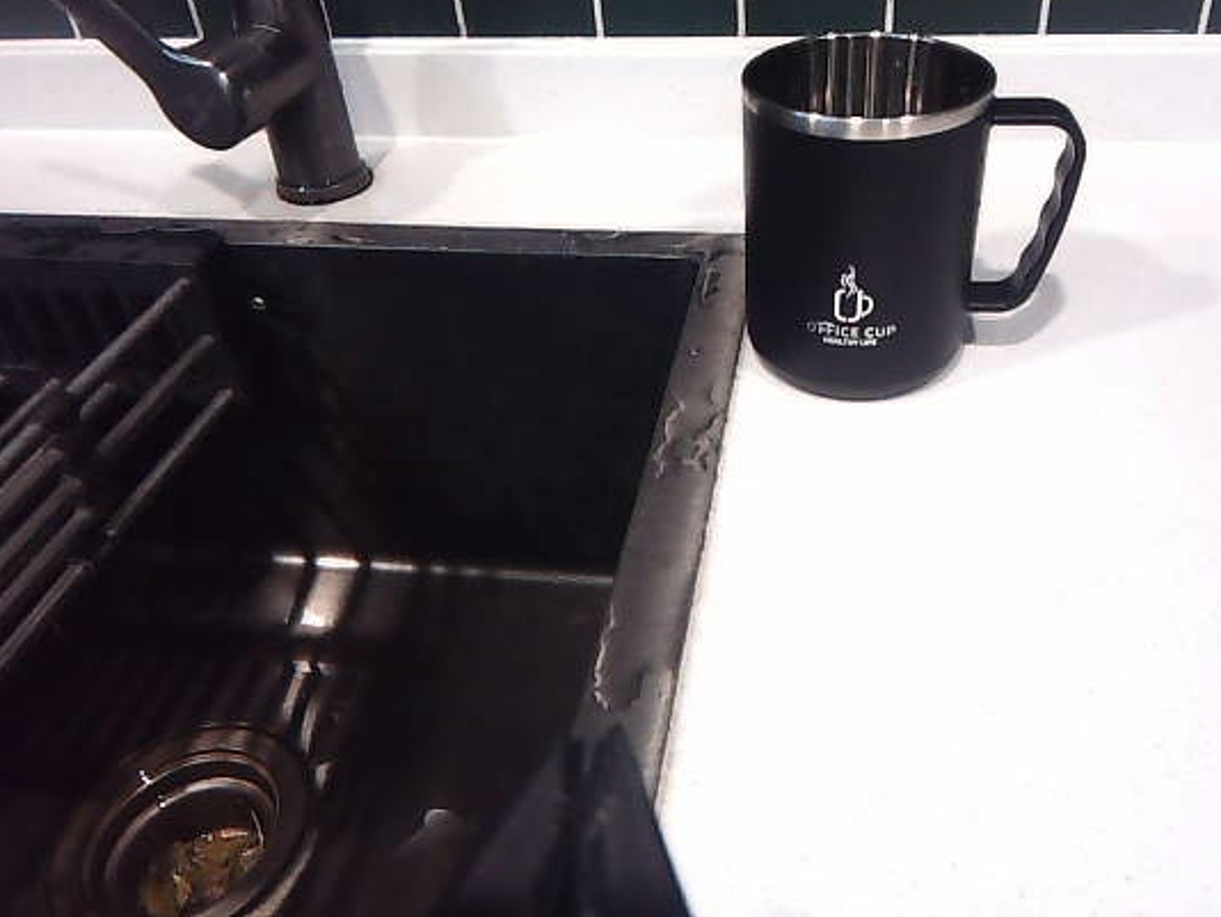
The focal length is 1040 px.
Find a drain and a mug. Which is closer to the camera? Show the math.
Drain: at (179, 849), depth: about 48.9 cm
Mug: at (867, 220), depth: about 33.6 cm
Compare the depths: 33.6 < 48.9
Closer to the camera: mug
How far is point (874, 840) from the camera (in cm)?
24.6
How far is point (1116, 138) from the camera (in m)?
0.548
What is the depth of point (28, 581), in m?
0.396
